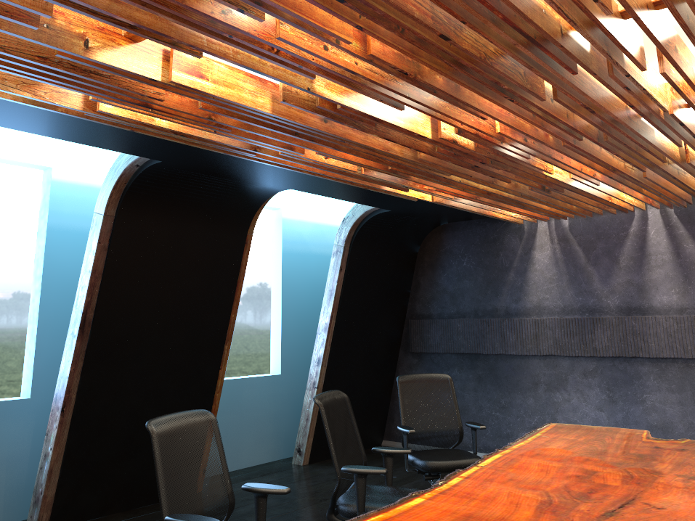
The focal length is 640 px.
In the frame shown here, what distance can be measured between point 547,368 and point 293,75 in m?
6.01

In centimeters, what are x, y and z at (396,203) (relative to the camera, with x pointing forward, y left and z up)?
(730, -57, 66)

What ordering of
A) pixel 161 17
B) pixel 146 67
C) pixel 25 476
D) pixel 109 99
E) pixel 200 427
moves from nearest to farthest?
pixel 161 17 < pixel 146 67 < pixel 109 99 < pixel 200 427 < pixel 25 476

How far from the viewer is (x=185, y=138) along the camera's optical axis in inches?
163

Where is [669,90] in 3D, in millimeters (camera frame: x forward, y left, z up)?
(3804, -1968, 1034)

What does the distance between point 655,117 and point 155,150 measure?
11.7ft

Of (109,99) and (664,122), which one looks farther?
(664,122)

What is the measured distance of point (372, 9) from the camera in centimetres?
241

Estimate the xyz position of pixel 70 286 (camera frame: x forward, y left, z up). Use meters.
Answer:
(6.50, 2.80, -0.25)

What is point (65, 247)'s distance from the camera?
648 centimetres

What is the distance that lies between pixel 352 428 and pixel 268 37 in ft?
10.3

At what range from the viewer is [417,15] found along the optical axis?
98.5 inches

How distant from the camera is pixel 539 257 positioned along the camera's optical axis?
8.18 m

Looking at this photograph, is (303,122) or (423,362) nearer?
(303,122)

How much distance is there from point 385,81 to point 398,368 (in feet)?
21.9

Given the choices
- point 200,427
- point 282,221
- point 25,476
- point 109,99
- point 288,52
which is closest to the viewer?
point 288,52

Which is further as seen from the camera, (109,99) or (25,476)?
(25,476)

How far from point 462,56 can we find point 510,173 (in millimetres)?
2731

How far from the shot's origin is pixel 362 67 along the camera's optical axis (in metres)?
3.12

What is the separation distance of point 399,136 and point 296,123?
828 millimetres

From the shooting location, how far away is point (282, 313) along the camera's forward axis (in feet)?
29.0

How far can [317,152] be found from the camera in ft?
15.1

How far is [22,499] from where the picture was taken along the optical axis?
20.1 ft
